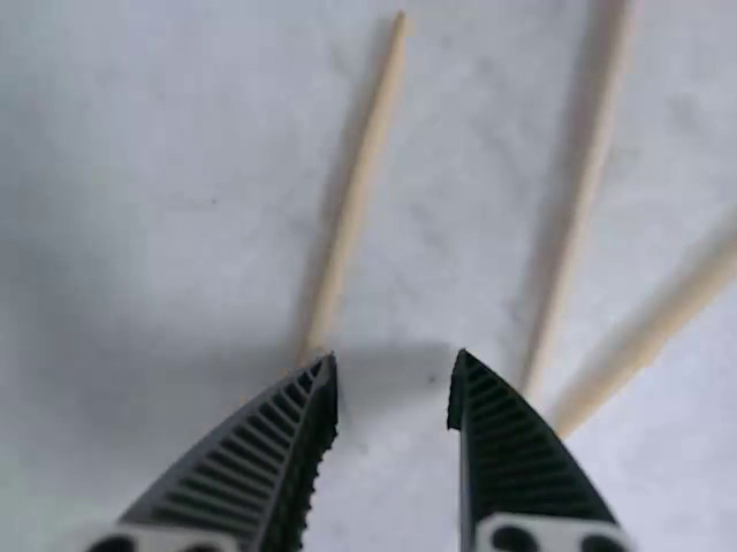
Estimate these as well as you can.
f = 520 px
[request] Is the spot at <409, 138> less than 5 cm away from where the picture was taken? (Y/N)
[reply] N
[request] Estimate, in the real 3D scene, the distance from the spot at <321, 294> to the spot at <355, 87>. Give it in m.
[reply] 0.054 m
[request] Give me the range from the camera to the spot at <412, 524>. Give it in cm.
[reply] 17.2 cm
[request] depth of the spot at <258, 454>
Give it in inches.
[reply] 3.7 in
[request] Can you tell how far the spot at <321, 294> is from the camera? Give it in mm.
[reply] 142 mm
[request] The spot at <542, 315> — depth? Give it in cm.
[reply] 14.2 cm
